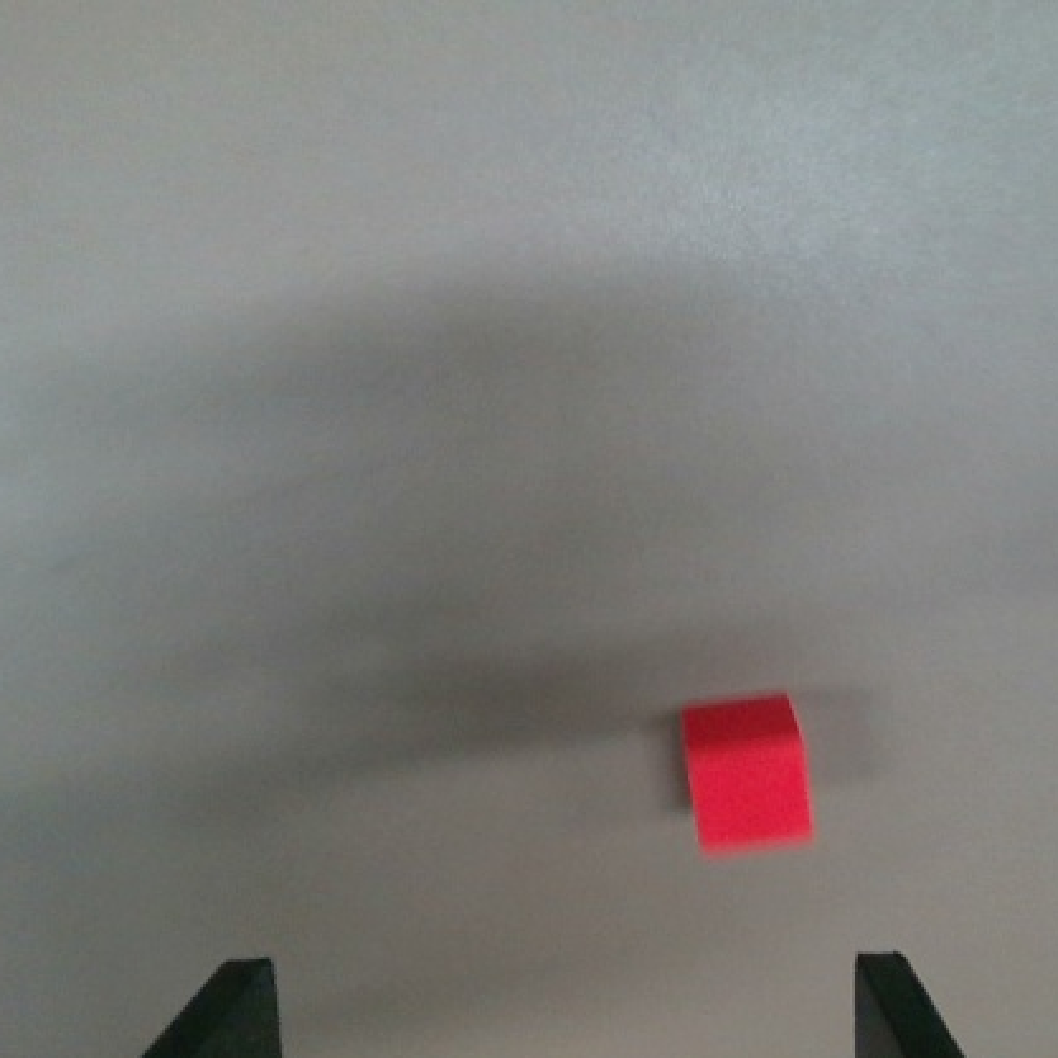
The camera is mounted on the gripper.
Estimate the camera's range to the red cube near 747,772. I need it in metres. About 0.298 m.
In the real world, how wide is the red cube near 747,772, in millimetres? About 37 mm.
